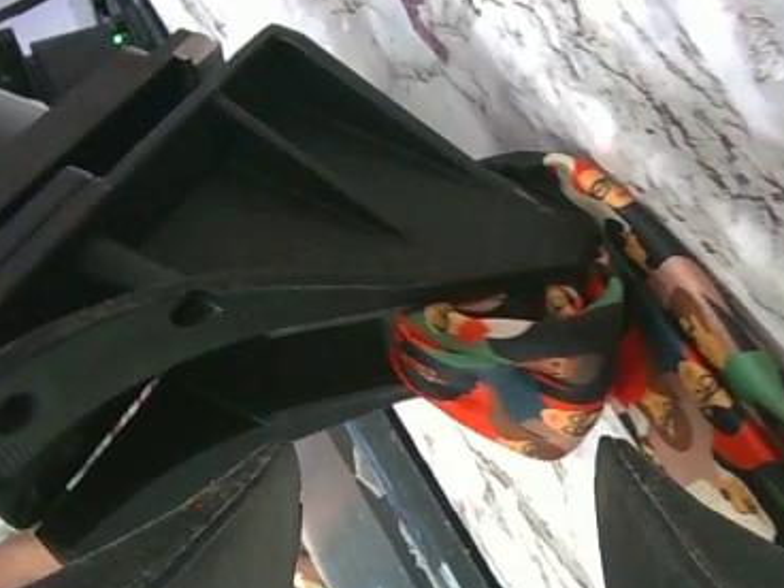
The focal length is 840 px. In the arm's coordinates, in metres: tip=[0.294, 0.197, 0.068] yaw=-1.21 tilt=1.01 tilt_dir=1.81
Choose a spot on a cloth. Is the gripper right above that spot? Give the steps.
Cloth: at (638, 339)
Going straight down, the gripper lands at: (657, 350)
Gap right in the image ≈ -0.006 m
Gap up in the image ≈ -0.002 m
Image right, in the arm's axes = (cos(yaw), sin(yaw)) = (cos(-1.21), sin(-1.21)) = (0.353, -0.936)
Image up, in the arm's axes = (-sin(yaw), cos(yaw)) = (0.936, 0.353)
Move = gap right × image right + gap up × image up = -0.006 × (0.353, -0.936) + (-0.002) × (0.936, 0.353) = (-0.004, 0.005) m
Goal = tip + move = (0.294, 0.197) + (-0.004, 0.005) = (0.290, 0.202) m
Length of the move = √((-0.004)² + 0.005²) = 0.006 m
Lined up (within 0.02 m)? 0.006 < 0.02, so yes
